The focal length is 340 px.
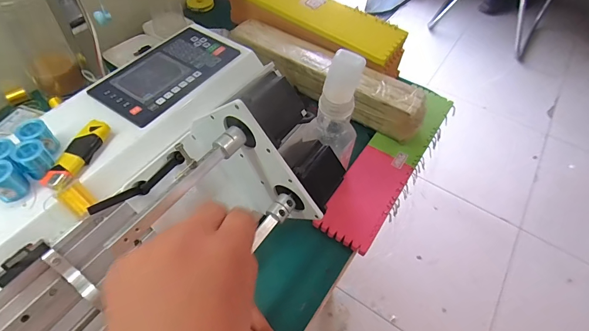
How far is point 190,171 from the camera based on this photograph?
0.28 metres

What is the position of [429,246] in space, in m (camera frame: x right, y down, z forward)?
(0.435, 0.260, 1.106)

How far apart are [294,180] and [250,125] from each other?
64mm

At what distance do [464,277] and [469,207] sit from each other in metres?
0.22

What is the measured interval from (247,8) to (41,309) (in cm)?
56.4

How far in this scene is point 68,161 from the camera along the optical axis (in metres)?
0.33

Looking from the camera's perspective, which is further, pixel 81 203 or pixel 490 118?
pixel 490 118

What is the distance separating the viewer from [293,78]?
1.905ft

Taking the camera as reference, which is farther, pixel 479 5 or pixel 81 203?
pixel 479 5

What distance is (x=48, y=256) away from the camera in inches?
10.97

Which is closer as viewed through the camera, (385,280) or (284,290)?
(284,290)

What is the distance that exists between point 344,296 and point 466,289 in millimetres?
373

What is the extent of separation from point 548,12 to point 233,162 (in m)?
1.57

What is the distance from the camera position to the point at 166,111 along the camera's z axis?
385 mm

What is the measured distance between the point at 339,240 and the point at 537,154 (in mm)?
1087

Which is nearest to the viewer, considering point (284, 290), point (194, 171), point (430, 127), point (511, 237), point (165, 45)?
point (194, 171)

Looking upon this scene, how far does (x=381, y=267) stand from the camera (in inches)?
43.21

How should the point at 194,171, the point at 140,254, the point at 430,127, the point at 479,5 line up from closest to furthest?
the point at 140,254, the point at 194,171, the point at 430,127, the point at 479,5

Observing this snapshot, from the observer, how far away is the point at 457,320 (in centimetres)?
101.2

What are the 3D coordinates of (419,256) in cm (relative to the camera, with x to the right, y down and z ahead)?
(39.8, 29.1, 109.7)

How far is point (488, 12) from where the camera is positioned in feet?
4.68

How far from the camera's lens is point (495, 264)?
1.05 m

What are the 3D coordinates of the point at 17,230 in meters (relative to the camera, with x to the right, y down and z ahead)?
(-0.236, 0.056, 0.293)
